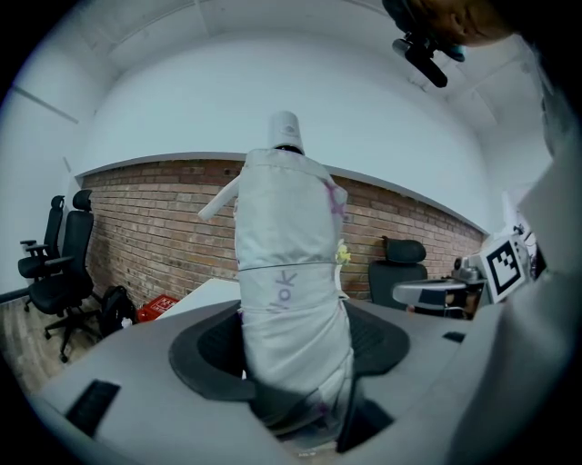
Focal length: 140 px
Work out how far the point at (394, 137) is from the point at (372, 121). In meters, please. My estimate is 0.179 meters.
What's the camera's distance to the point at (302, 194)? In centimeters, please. Depth: 7.0 centimeters.
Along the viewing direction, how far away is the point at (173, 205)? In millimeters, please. Maybe 710 millimeters.
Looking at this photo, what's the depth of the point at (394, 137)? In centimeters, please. Roughly 65.3 centimeters from the viewpoint.
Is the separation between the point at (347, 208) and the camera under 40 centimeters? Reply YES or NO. NO
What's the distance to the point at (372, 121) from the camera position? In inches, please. 25.1 inches.
